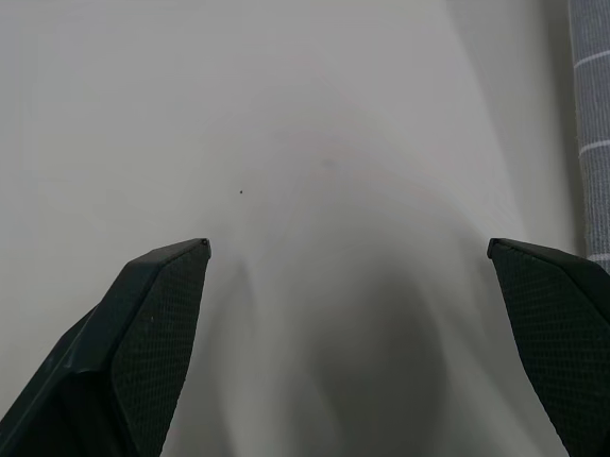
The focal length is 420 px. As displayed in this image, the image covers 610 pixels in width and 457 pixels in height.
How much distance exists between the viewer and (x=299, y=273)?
12.4cm

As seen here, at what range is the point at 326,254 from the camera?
126 millimetres

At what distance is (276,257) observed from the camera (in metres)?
0.13

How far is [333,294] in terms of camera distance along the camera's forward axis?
0.393 ft

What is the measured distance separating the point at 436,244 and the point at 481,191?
26 millimetres

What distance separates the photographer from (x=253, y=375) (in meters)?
0.11

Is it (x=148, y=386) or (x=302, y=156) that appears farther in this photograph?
(x=302, y=156)

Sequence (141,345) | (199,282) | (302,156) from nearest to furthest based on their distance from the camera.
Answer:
(141,345), (199,282), (302,156)

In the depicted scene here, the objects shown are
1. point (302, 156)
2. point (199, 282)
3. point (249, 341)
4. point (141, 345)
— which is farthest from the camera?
point (302, 156)

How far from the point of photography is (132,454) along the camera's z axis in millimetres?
65

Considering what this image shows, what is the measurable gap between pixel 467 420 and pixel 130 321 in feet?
0.27

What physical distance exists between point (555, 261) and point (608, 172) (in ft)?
0.20

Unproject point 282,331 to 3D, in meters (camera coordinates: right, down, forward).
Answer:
(-0.006, 0.028, 0.116)

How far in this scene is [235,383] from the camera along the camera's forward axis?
0.11m

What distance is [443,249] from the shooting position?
0.12m

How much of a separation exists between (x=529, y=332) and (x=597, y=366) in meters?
0.02

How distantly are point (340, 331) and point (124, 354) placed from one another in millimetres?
65

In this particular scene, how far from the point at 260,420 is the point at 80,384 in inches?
2.29

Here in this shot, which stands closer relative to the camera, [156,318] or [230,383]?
[156,318]

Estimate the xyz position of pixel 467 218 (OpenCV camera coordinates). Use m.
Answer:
(0.050, -0.003, 0.128)

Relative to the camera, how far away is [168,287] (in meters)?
0.07

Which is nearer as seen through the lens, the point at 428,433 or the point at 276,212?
the point at 428,433

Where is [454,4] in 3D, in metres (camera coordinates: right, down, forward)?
(0.076, -0.114, 0.208)
